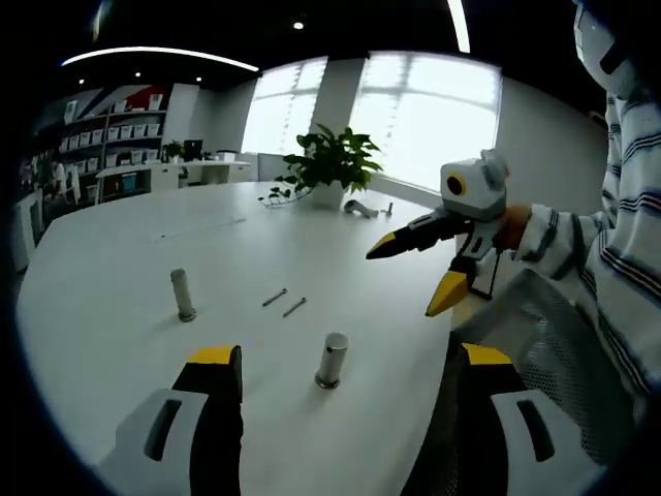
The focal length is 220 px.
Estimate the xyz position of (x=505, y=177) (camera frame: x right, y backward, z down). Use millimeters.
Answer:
(173, -179, -82)

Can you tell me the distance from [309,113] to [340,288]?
10.719 ft

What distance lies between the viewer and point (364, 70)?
2128 millimetres

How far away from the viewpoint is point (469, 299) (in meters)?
2.003

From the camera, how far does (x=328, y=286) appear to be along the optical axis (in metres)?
0.367

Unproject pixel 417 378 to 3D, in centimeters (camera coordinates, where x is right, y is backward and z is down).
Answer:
(8.5, -21.7, 14.7)

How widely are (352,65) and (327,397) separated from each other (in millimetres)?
3340

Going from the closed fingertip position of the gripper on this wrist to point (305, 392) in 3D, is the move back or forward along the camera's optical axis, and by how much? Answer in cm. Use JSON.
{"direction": "forward", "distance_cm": 6.4}

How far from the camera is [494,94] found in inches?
60.01

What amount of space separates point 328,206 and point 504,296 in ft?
2.589

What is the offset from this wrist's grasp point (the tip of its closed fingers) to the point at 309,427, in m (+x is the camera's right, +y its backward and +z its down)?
(-0.035, -0.029, 0.093)

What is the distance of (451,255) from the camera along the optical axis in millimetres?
687

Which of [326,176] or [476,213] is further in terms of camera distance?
[326,176]

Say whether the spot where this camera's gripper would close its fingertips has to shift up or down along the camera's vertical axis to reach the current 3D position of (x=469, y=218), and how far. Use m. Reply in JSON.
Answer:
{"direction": "up", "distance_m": 0.101}

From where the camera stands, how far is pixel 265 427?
0.134 meters

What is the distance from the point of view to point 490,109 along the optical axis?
162.1 centimetres

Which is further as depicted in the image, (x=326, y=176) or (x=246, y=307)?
(x=326, y=176)

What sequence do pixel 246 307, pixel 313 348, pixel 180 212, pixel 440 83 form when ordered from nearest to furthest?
pixel 313 348 < pixel 246 307 < pixel 180 212 < pixel 440 83

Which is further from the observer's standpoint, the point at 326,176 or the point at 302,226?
the point at 326,176

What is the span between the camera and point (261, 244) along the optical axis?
0.461 meters

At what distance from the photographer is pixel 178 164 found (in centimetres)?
196.8

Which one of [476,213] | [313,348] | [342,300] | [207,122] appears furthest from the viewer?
[207,122]

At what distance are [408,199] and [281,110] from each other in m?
2.608

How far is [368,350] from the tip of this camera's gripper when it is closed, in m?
0.149

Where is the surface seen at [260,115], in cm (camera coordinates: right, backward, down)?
(-154.8, -322.8, -253.8)

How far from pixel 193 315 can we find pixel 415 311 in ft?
1.098

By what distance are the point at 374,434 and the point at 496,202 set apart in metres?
0.264
